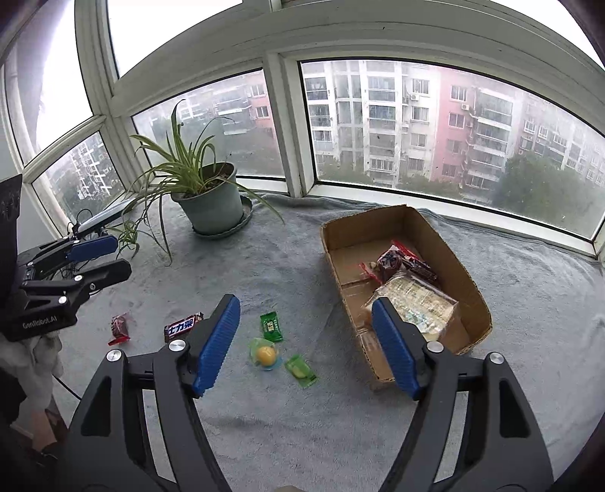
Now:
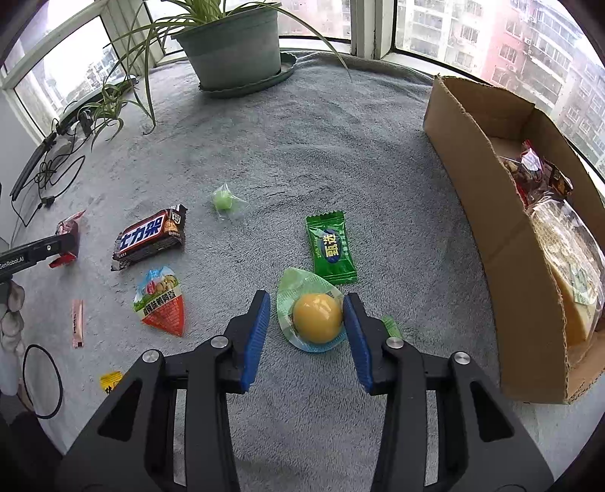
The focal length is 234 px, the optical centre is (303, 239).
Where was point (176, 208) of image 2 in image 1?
[198, 314]
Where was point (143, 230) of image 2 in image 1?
[182, 325]
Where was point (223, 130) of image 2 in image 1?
[214, 266]
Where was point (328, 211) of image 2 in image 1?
[269, 311]
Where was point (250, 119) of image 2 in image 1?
[229, 259]
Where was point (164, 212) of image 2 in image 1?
[193, 316]
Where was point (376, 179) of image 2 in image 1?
[293, 292]
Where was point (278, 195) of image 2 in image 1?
[247, 306]
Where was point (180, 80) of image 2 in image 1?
[174, 212]
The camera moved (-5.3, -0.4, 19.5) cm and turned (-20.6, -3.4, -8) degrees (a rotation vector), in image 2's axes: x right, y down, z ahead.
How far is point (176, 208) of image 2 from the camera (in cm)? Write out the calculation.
Same point in image 1: (198, 314)
Lens distortion: too large to triangulate
Depth ≈ 16.2 cm
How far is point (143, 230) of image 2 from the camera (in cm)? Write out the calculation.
Same point in image 1: (182, 325)
Lens distortion: too large to triangulate
Depth ≈ 14.9 cm
